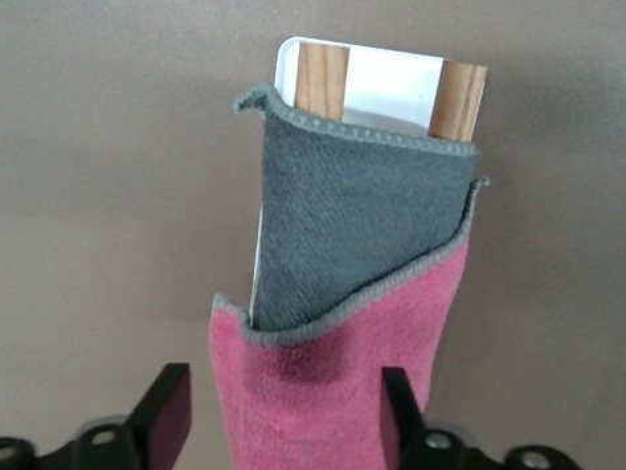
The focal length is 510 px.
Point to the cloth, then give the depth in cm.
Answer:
[339,330], 17.1 cm

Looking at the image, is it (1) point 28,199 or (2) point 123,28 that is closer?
(2) point 123,28

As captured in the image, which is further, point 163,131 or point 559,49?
point 163,131

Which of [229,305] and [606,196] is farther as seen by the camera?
[606,196]

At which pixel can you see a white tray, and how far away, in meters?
(385, 89), 0.251 meters

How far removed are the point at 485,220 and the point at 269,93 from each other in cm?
16.9

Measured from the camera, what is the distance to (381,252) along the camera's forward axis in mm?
172

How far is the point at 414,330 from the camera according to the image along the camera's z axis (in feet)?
0.620

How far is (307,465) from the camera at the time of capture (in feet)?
0.625

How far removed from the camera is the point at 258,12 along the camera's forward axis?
0.259 m

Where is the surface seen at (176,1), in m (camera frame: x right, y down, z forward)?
(-0.071, -0.121, 0.262)

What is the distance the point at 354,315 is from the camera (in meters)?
0.172

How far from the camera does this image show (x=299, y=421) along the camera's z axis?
180mm

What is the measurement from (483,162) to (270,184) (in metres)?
0.158

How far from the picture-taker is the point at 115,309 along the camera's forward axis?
0.331 metres

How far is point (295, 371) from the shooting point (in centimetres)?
17.3

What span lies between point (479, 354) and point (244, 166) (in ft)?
0.595

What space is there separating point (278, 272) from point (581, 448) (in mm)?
276

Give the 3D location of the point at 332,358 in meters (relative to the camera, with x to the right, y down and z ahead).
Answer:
(0.007, 0.041, 0.174)
